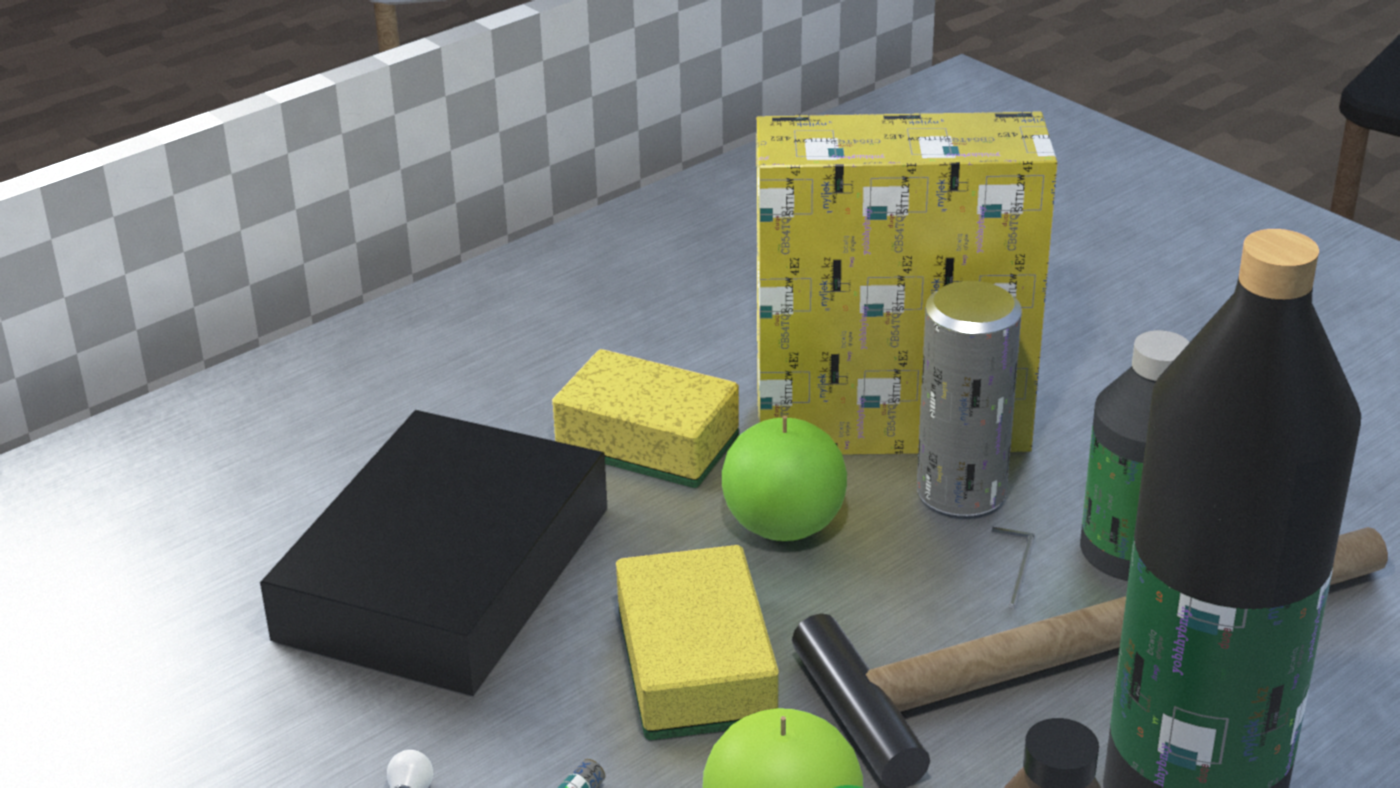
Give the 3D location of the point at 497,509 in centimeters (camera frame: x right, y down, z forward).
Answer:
(-11.3, 6.4, 115.2)

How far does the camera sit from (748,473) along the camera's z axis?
45.60 inches

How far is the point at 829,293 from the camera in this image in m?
1.196

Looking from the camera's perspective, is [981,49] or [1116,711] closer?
[1116,711]

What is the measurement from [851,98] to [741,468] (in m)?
0.648

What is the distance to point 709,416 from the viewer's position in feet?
4.034

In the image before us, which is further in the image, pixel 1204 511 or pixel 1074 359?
pixel 1074 359

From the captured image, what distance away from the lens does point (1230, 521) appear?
2.868 ft

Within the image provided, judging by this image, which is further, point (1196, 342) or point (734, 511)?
point (734, 511)

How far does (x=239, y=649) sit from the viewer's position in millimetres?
1123

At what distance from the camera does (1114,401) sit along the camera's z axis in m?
1.118

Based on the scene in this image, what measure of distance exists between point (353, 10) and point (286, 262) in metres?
2.433

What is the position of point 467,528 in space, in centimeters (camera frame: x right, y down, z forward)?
(-12.8, 7.4, 113.8)

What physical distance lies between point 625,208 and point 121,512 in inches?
18.20

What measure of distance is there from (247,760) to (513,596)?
163mm

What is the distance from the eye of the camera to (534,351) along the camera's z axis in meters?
1.364

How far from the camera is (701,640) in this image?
3.500ft
